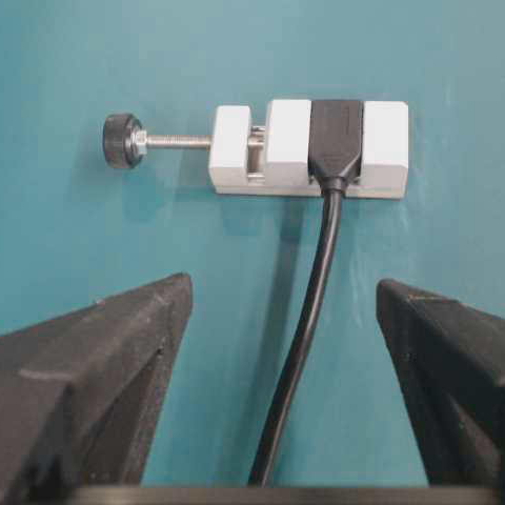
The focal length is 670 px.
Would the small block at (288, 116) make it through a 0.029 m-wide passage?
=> yes
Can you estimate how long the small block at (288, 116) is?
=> Best guess, 0.028 m.
